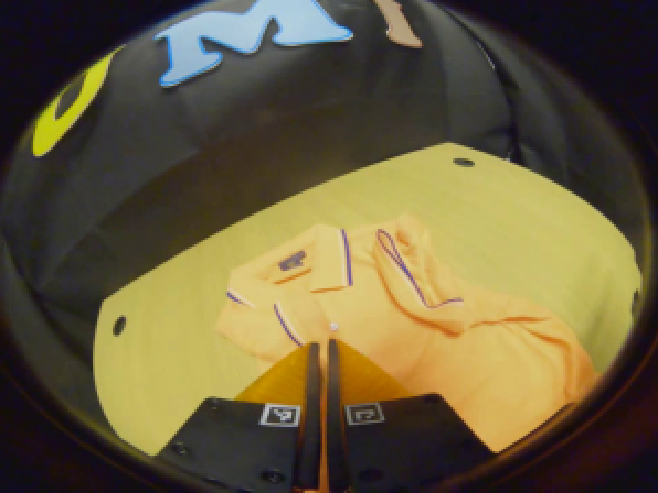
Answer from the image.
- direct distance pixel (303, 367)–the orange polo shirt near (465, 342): 0.139 meters.
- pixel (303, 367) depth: 0.101 meters.
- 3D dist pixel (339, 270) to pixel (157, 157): 0.397 meters.
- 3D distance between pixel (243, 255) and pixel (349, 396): 0.321 meters.
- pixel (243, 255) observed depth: 0.349 meters.
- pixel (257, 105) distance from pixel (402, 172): 0.333 meters.
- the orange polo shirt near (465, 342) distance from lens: 0.145 meters.
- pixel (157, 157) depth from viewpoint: 0.282 meters.
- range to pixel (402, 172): 0.432 meters.
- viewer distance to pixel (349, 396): 0.073 meters.
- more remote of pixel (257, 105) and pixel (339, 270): Pixel (257, 105).
